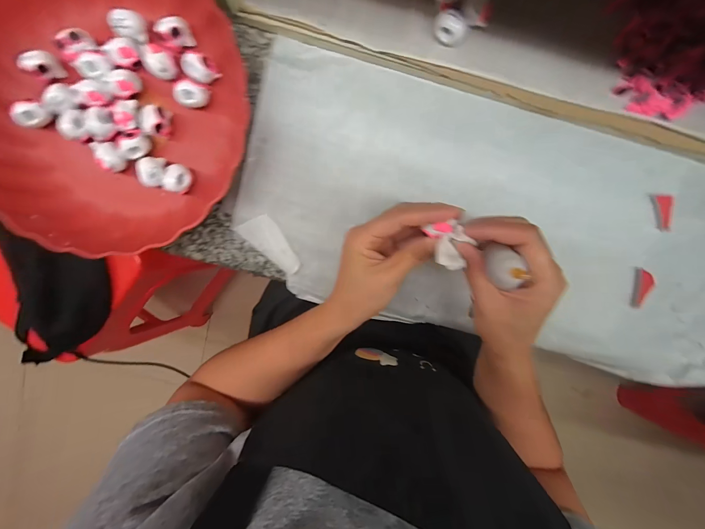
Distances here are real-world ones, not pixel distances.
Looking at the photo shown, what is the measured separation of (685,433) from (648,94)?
1.488 meters

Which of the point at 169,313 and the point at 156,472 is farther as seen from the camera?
the point at 169,313

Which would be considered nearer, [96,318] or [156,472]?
[156,472]

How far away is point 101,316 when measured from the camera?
579 millimetres

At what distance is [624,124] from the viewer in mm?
269

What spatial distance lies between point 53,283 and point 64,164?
362mm

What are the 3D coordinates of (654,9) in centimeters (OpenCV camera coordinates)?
(24.5, -20.7, 24.6)

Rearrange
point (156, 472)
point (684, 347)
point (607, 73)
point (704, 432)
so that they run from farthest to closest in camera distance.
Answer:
point (704, 432)
point (684, 347)
point (607, 73)
point (156, 472)

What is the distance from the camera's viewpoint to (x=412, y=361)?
0.309m

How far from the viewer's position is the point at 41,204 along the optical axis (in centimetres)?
27.4

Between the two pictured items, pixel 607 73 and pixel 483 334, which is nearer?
pixel 483 334

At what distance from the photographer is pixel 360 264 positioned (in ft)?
0.747

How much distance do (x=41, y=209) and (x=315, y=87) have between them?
10.57 inches

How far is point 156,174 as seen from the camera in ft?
0.897

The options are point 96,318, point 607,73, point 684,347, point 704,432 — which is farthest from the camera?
point 704,432

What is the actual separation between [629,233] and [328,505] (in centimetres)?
35.7

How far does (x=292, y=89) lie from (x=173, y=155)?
0.129m

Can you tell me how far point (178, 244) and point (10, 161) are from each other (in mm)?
154

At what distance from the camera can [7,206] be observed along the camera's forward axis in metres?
0.257

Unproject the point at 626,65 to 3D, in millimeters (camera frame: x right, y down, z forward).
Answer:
(231, -168, 256)

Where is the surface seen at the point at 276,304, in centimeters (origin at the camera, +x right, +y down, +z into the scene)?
(-11.0, 5.9, 44.1)

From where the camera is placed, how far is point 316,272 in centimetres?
29.5

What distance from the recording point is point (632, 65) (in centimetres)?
25.7
